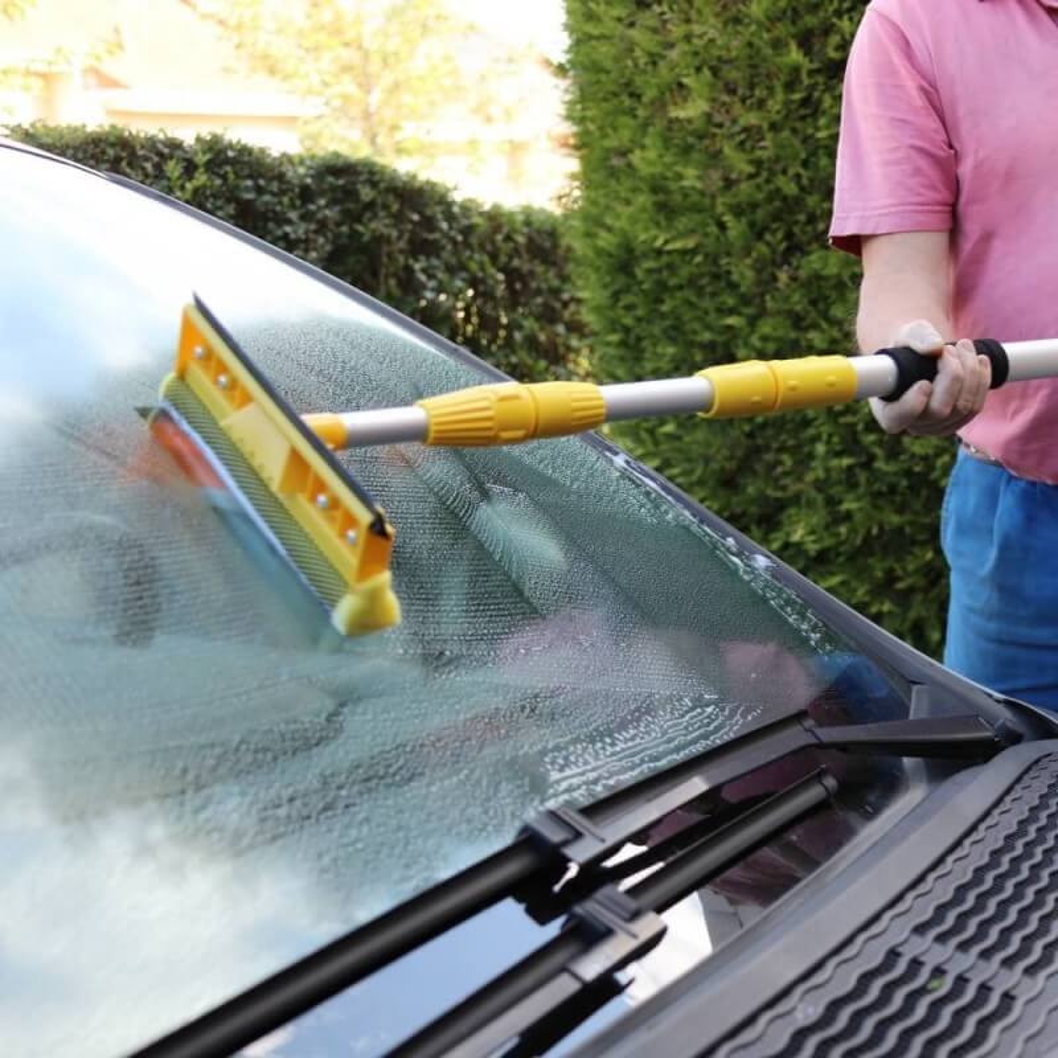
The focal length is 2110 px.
Tell which is farther away: the squeegee at (x=277, y=474) or the black foam grip at (x=927, y=365).
A: the black foam grip B: the squeegee
Answer:
A
For the log: distance between the wiper arm at (x=747, y=757) and the black foam grip at (x=927, y=365)?
A: 0.9 ft B: 1.4 ft C: 3.4 ft D: 2.2 ft
Answer:
B
Is the shirt sleeve at (x=892, y=140) nearer than 4 ft to the camera or not?
A: Yes B: No
Answer:
B
How far from the squeegee at (x=277, y=474) is the shirt sleeve at (x=892, y=140)?
A: 2.5 ft B: 0.8 ft C: 4.5 ft D: 1.4 ft
Answer:
A
Which is the far one, the spot at pixel (x=972, y=179) or the wiper arm at (x=747, y=757)?
A: the spot at pixel (x=972, y=179) B: the wiper arm at (x=747, y=757)
Answer:
A
What's the distance from my viewpoint to the spot at pixel (x=981, y=156)?
A: 12.6 ft B: 6.1 ft
Answer:
B
If you measured straight from the spot at pixel (x=972, y=179) to the spot at pixel (x=229, y=497) with a ruler, what would you get?
A: 2.6 ft B: 12.4 ft C: 5.7 ft D: 27.2 ft
Answer:
A
